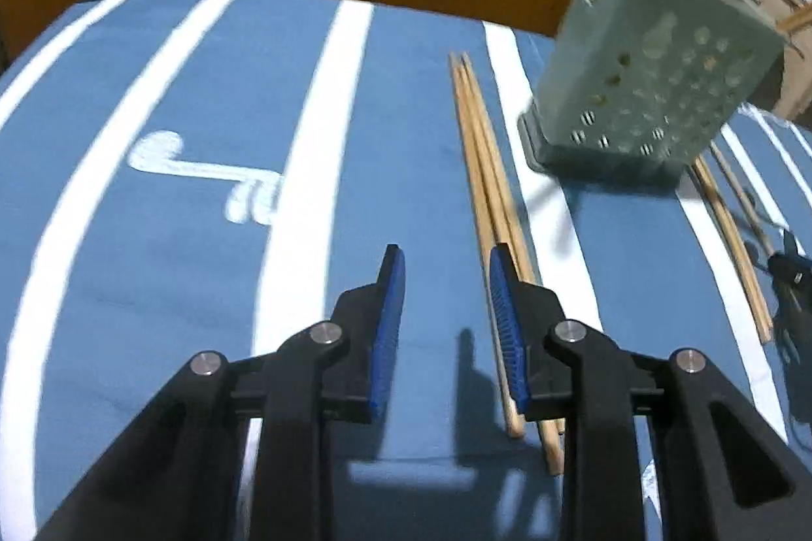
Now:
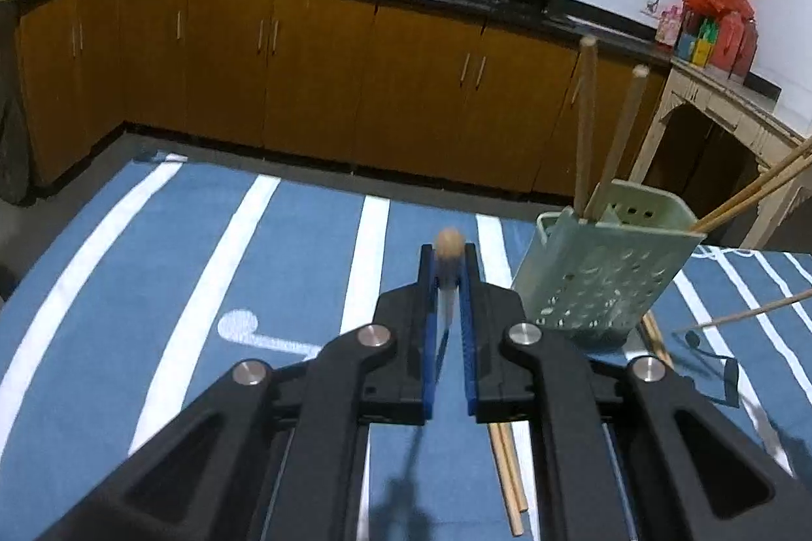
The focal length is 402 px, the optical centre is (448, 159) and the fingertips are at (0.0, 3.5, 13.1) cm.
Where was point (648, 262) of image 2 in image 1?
[723, 61]
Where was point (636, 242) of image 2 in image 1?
[715, 20]
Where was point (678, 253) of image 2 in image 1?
[758, 60]
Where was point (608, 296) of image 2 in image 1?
[669, 105]
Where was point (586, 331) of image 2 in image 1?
[636, 161]
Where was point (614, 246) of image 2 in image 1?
[687, 18]
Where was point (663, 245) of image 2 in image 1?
[745, 37]
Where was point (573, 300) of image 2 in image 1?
[626, 104]
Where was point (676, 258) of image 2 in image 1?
[754, 67]
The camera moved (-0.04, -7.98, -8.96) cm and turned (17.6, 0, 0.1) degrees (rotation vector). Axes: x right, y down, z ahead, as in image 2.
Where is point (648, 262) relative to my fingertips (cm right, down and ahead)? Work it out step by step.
In image 1: (723, 61)
Lens distortion: too large to triangulate
Estimated depth: about 28.1 cm
Right of the camera: about 15.7 cm
Down from the camera: about 8.2 cm
From the fingertips = (right, down, depth) - fingertips = (15.7, 8.2, 28.1) - (0.0, 3.5, 13.1) = (15.7, 4.7, 15.0) cm
Between the fingers? no
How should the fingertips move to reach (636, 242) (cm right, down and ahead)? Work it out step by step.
In image 1: (715, 20)
Lens distortion: too large to triangulate
Estimated depth: about 26.6 cm
Right of the camera: about 13.7 cm
Down from the camera: about 6.1 cm
From the fingertips = (right, down, depth) - fingertips = (13.7, 6.1, 26.6) - (0.0, 3.5, 13.1) = (13.7, 2.6, 13.5) cm
Between the fingers? no
